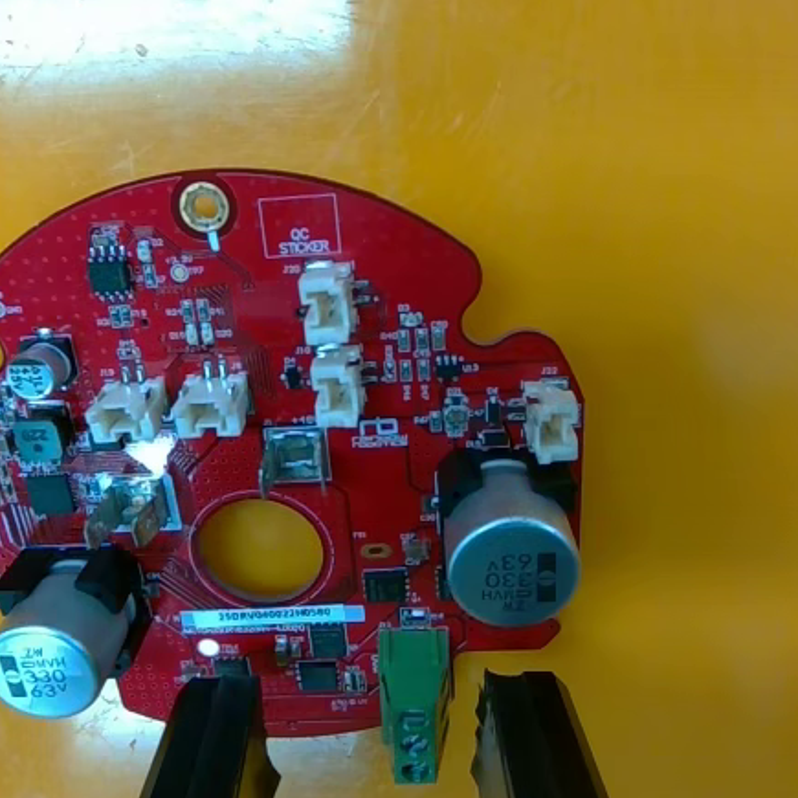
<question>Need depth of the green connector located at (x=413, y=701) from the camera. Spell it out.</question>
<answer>Ten centimetres.</answer>
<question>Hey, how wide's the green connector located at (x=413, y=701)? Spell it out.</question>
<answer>One centimetre.</answer>
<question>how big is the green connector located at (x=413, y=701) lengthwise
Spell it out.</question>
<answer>Two centimetres.</answer>
